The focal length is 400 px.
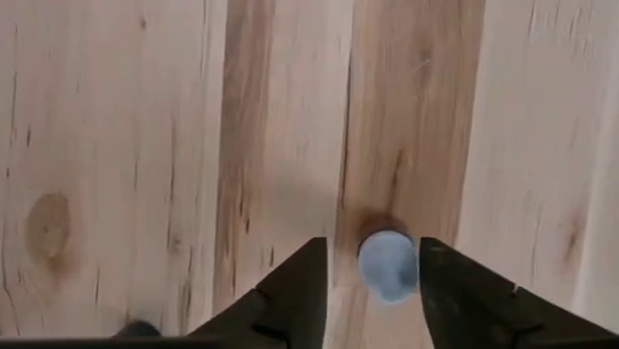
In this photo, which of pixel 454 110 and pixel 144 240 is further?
pixel 144 240

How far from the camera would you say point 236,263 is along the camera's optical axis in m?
0.15

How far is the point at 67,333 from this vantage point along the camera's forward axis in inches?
6.40

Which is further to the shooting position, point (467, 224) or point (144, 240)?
point (144, 240)

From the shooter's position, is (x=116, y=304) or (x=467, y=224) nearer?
(x=467, y=224)

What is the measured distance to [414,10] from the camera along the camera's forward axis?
0.13 m

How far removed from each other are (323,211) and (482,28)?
8.3 centimetres

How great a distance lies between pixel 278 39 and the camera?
0.462 feet

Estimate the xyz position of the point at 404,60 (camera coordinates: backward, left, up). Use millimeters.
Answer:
(-135, -33, 39)

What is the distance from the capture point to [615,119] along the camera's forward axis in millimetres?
128

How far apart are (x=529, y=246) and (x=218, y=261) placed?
114 mm

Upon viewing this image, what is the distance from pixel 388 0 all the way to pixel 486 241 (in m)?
0.09

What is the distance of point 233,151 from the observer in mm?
146

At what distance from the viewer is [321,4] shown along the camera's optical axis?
13.8cm

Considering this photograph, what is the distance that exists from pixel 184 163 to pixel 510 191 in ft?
0.39

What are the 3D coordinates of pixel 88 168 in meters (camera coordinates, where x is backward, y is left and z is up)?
(-0.159, 0.085, 0.002)

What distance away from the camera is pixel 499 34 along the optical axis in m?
0.13

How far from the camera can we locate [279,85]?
0.466 feet

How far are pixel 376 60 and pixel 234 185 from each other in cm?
6.7

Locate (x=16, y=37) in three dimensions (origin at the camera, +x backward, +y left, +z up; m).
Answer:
(-0.156, 0.108, 0.051)
